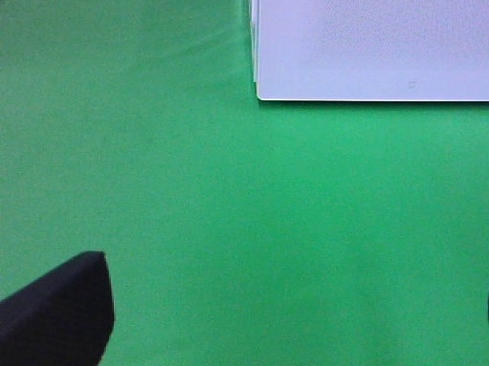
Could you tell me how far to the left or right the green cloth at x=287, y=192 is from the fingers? Something like 1.1 cm left.
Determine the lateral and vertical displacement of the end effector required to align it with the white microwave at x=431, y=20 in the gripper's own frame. Jog 12.3 cm right and 3.9 cm up.
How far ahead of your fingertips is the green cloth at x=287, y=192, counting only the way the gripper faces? Approx. 30.0 cm.
